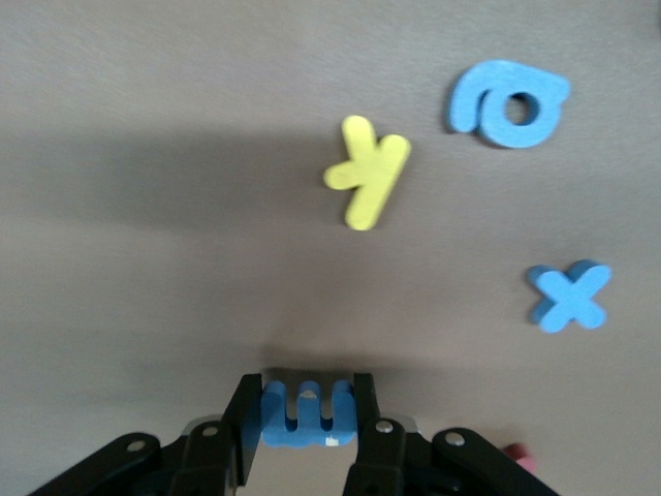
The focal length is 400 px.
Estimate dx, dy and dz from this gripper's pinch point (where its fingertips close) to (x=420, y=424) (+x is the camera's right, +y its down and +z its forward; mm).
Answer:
(47, 13, 1)

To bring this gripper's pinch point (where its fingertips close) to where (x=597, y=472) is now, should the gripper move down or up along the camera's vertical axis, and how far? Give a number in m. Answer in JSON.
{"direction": "down", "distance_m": 0.035}

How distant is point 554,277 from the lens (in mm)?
138

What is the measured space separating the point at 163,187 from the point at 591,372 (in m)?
0.176

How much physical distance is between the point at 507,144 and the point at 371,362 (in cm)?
9.3

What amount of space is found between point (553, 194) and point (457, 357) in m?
0.069

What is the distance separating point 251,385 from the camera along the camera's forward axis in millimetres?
147

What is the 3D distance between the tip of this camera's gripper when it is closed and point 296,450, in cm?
2.7

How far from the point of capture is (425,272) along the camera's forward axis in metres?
0.146

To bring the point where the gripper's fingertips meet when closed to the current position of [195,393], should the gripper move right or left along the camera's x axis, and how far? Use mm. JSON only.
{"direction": "left", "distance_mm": 46}

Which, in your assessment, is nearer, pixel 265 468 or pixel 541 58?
pixel 541 58

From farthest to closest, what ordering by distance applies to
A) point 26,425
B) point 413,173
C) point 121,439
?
point 26,425
point 413,173
point 121,439

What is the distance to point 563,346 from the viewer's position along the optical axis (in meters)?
0.153

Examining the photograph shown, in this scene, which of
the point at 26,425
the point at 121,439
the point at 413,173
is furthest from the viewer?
the point at 26,425

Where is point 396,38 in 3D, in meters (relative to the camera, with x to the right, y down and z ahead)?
(0.020, -0.066, 0.124)

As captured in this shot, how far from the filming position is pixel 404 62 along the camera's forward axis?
0.415ft

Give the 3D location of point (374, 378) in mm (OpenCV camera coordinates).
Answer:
(17, 52, 159)

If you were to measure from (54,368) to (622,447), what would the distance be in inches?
9.35

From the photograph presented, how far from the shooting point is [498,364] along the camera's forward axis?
0.156m

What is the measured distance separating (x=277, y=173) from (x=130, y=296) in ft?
0.246

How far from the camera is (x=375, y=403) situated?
0.437 feet

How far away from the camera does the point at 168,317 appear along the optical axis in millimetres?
155

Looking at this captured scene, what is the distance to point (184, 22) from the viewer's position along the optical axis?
0.125 m

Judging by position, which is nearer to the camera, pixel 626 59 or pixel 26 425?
pixel 626 59

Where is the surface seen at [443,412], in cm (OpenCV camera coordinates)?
(4.5, 6.7, 16.3)

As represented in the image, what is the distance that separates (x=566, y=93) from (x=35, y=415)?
23.8 centimetres

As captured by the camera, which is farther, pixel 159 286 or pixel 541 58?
pixel 159 286
